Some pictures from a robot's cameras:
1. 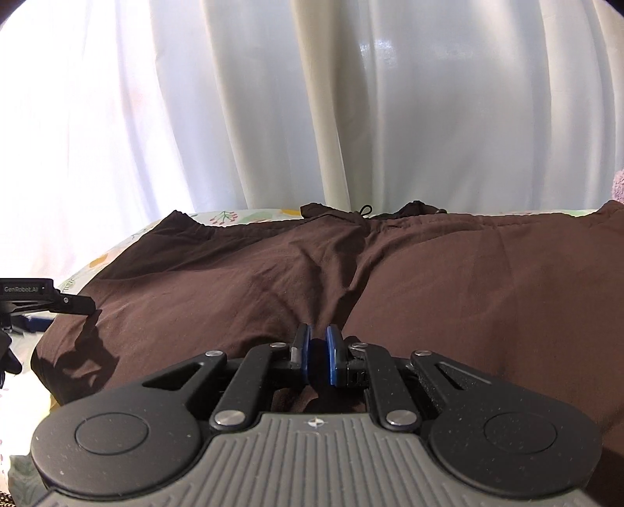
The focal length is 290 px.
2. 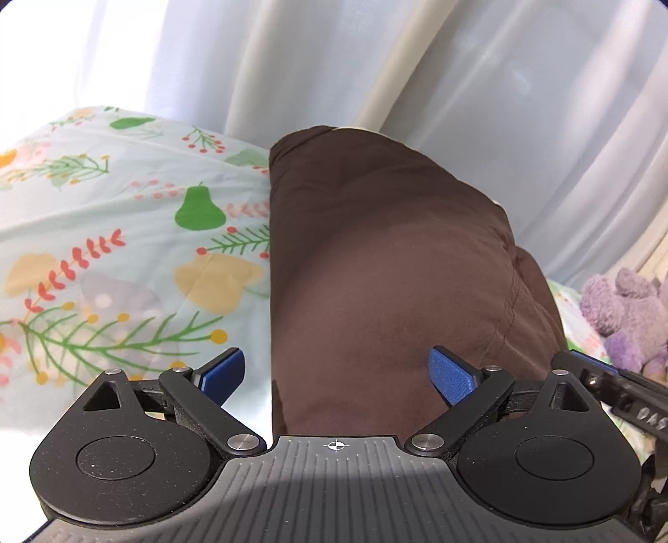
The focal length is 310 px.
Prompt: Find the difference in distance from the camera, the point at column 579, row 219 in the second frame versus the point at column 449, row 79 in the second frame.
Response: ~11.8 cm

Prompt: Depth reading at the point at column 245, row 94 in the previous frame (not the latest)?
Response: ~49.8 cm

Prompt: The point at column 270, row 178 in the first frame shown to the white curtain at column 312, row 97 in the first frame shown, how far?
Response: ~19.1 cm

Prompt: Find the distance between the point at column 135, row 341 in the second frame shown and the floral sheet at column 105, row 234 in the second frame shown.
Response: ~12.9 cm

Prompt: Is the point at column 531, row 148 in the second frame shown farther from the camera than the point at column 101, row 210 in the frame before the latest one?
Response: no

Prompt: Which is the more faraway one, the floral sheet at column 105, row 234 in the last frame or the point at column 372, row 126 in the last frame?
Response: the point at column 372, row 126 in the last frame

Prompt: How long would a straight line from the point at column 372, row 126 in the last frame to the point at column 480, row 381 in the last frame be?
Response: ~47.5 cm

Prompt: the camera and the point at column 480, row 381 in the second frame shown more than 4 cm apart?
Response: yes

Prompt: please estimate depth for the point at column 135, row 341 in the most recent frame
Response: ~18.9 cm

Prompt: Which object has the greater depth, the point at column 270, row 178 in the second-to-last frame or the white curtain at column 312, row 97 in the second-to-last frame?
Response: the point at column 270, row 178 in the second-to-last frame

